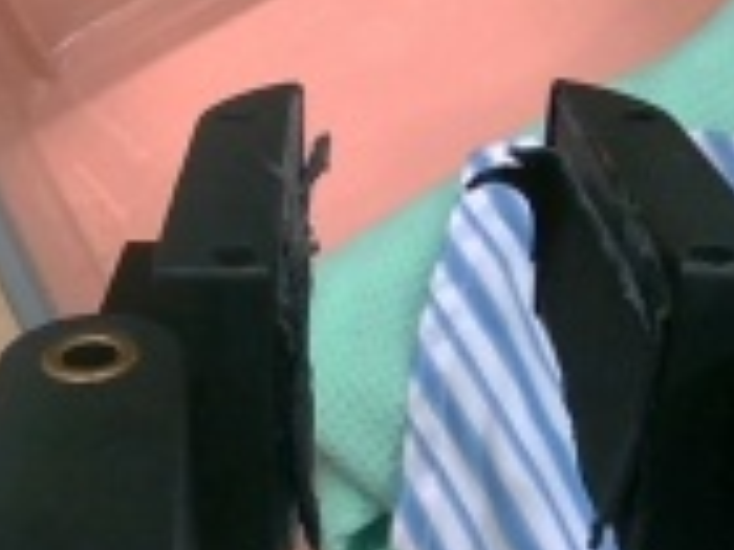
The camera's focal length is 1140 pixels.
* **point (123, 474) distance from lens:** 6.4cm
* **point (432, 70) range from camera:** 28.4cm
* **point (13, 86) distance from viewpoint:** 28.6cm
* **shallower of point (458, 421) and point (217, 254):** Point (217, 254)
* **point (13, 86) ↔ point (458, 421) distance:** 15.2cm
